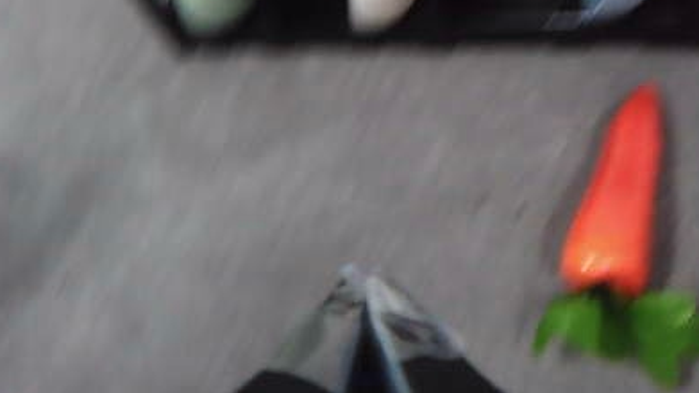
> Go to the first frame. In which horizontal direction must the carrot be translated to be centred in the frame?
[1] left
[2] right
[1] left
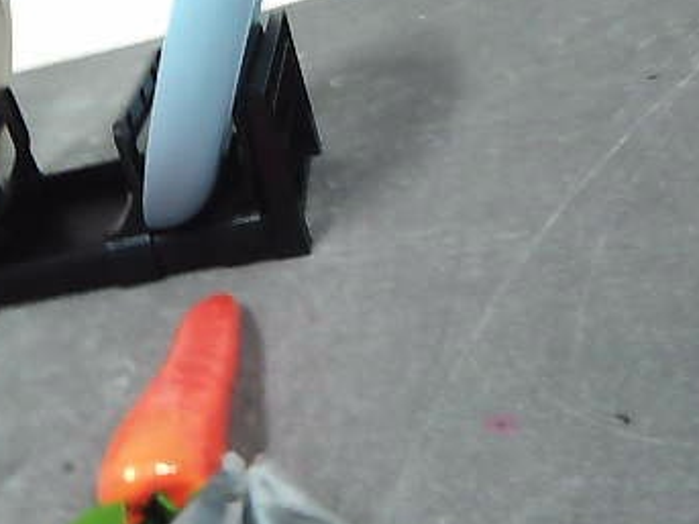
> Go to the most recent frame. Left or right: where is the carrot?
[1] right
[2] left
[2] left
